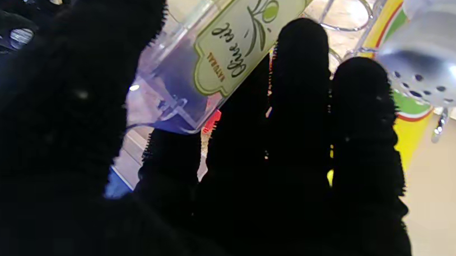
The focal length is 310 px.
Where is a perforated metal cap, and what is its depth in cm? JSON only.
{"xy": [435, 55], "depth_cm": 10.1}
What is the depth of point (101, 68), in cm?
6.8
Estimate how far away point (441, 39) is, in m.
0.10
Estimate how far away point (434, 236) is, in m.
0.31
